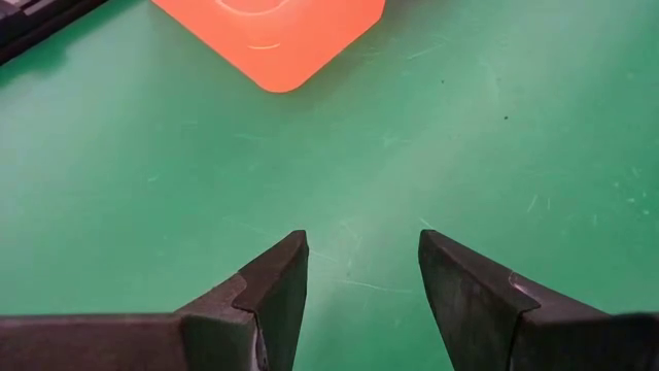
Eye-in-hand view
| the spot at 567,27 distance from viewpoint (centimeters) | 23 |
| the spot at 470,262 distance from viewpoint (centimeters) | 8 |
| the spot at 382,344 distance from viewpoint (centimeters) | 16 |
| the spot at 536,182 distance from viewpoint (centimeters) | 19 |
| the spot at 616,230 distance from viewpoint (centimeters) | 17 |
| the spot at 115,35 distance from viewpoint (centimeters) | 25 |
